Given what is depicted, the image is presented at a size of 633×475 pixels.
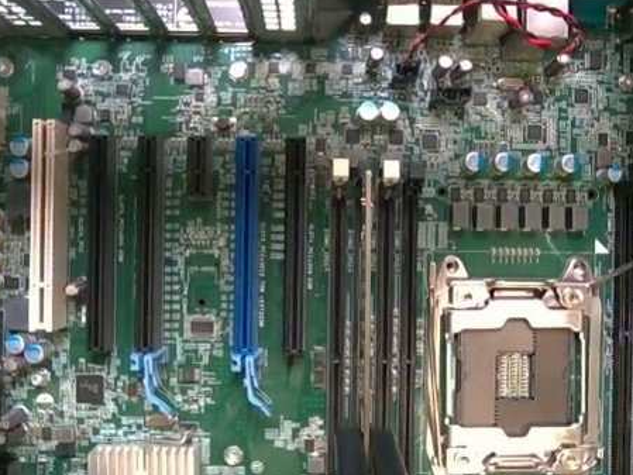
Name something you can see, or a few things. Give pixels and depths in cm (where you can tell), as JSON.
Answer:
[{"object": "ram", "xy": [368, 303]}, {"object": "CPU socket", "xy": [516, 379], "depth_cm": 24.1}, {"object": "white end clips", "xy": [340, 169], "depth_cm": 22.3}]

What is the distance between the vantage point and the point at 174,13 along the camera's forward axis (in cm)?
23.1

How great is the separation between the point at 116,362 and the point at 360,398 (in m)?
0.106

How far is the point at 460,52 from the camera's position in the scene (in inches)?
9.56

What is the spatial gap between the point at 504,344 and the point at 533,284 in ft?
0.097

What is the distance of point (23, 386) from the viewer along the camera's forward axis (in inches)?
9.41

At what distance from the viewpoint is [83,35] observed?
0.240 m

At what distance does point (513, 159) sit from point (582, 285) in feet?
0.204

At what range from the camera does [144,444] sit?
0.238 meters

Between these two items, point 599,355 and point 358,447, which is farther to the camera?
point 599,355

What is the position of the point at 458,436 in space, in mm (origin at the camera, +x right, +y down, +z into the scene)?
(62, 86, 238)

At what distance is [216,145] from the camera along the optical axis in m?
0.241

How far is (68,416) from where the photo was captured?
239 mm

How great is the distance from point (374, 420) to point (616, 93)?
180mm

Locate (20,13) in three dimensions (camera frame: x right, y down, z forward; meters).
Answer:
(-0.115, -0.087, 0.216)

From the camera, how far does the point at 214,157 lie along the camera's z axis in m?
0.241
